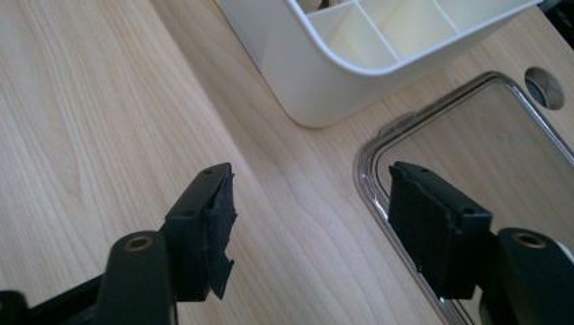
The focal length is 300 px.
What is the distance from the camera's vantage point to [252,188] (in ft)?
0.597

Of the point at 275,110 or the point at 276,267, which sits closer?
the point at 276,267

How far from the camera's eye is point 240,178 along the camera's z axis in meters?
0.182

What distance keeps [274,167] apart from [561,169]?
259mm

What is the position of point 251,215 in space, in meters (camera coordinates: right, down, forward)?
(-0.021, 0.032, 0.177)

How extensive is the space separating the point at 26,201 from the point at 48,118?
1.84 inches

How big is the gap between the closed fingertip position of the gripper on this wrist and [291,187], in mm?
77

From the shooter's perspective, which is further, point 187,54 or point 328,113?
point 187,54

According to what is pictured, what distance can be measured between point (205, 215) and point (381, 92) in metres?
0.153

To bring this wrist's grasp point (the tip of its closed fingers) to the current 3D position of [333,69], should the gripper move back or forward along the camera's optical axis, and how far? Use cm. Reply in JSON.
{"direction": "forward", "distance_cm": 2.4}

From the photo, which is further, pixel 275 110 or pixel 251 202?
pixel 275 110

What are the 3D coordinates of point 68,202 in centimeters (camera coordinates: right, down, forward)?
(-11.5, 2.1, 15.4)

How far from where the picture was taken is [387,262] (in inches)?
7.49

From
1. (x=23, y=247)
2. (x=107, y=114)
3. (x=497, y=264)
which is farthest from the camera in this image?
(x=107, y=114)

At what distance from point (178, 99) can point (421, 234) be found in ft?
0.532

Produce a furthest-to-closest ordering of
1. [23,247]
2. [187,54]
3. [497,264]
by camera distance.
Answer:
[187,54] > [23,247] > [497,264]

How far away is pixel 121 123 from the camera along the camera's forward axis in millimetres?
173

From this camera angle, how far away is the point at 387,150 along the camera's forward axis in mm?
212

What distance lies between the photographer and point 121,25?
0.193 m

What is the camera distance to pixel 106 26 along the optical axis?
19.0cm

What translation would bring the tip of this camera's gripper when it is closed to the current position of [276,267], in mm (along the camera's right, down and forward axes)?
(-14, 55, 59)

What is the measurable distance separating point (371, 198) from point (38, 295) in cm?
18.9

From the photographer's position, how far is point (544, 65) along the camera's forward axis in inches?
11.97

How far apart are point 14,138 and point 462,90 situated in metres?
0.316

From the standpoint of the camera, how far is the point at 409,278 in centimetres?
19.1

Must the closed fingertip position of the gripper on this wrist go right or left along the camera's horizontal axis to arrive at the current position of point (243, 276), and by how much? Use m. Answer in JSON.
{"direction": "left", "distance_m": 0.033}

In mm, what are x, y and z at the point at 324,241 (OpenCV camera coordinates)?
(23, 49, 183)
